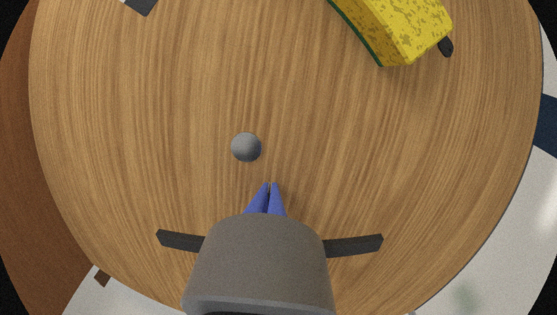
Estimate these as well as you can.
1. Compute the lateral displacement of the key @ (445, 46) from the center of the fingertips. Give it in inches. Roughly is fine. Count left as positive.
-6
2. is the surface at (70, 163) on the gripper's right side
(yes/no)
no
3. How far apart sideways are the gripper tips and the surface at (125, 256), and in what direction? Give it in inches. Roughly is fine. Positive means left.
12
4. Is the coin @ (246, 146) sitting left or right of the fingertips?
left
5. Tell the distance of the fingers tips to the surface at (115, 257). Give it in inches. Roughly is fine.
16
